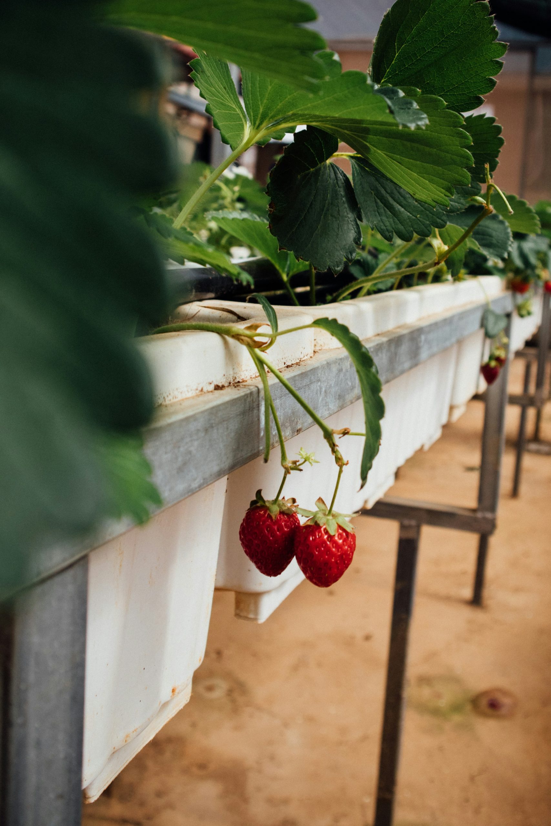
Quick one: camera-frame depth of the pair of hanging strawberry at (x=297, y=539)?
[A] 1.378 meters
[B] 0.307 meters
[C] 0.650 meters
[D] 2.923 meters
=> [C] 0.650 meters
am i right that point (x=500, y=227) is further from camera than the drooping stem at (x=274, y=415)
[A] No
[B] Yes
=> [B] Yes
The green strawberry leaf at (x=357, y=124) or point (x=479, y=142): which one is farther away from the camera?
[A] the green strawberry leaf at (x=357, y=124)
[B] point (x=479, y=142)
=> [B] point (x=479, y=142)
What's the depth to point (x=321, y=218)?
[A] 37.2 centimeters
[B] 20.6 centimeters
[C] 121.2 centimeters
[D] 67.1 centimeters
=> [D] 67.1 centimeters
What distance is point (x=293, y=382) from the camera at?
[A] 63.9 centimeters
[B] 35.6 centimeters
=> [A] 63.9 centimeters
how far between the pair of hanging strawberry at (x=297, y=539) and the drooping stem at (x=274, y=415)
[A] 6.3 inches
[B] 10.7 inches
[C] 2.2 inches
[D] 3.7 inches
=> [D] 3.7 inches
